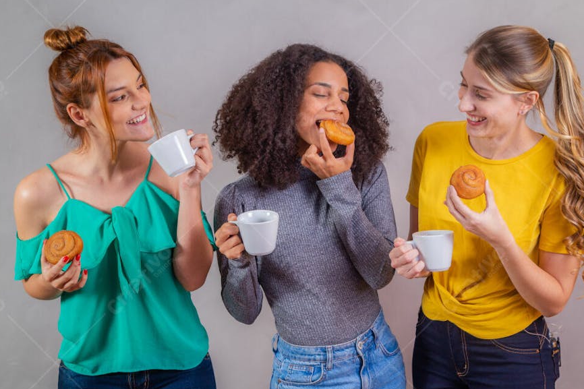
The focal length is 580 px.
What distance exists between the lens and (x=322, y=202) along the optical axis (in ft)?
6.04

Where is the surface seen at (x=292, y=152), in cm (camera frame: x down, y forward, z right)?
(-13, 185, 0)

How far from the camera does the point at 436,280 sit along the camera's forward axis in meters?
1.83

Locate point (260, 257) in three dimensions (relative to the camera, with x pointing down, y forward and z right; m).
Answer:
(0.20, 1.81, -0.10)

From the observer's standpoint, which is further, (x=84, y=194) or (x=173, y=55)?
(x=173, y=55)

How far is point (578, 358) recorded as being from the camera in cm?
288

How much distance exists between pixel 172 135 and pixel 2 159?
1.48 m

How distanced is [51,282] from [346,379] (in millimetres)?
906

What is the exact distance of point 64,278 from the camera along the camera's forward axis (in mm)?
1658

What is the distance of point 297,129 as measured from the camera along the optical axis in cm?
187

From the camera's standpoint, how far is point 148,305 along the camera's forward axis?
1834 mm

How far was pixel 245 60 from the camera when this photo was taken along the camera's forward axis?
270 centimetres

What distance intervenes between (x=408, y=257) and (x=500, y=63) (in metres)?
0.62

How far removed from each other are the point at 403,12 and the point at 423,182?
112cm

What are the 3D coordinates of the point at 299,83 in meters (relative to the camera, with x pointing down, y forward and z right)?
(-0.35, 1.82, 0.02)

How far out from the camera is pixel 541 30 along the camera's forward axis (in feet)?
8.50

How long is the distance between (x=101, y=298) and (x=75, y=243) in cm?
25

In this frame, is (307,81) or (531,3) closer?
(307,81)

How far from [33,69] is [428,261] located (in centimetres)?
202

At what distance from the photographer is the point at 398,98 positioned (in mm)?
2767

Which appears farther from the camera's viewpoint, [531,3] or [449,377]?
[531,3]
